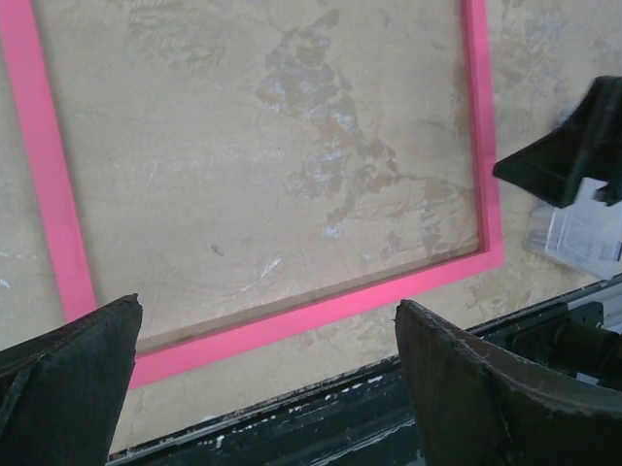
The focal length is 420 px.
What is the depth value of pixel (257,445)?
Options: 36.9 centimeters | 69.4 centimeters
36.9 centimeters
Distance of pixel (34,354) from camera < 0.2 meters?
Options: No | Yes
Yes
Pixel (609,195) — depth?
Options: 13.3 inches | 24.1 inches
13.3 inches
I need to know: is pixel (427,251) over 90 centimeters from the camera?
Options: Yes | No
No
